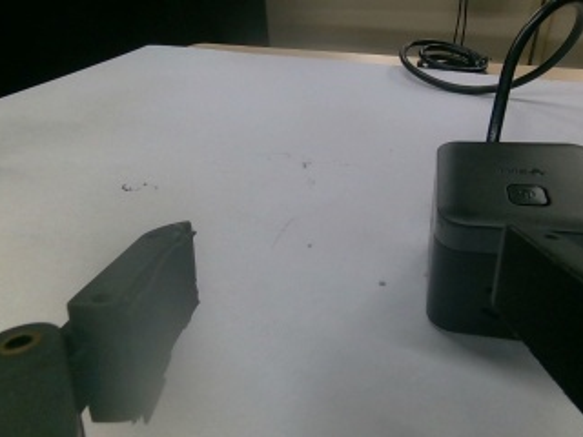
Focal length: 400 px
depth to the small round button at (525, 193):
13.2 centimeters
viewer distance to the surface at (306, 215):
23.5 centimeters
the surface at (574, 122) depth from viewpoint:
28.5 centimeters
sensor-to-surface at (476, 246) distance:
13.0 centimeters
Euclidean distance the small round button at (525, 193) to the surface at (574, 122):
21.1 centimeters
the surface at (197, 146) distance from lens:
32.9 centimeters
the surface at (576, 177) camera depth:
13.7 centimeters
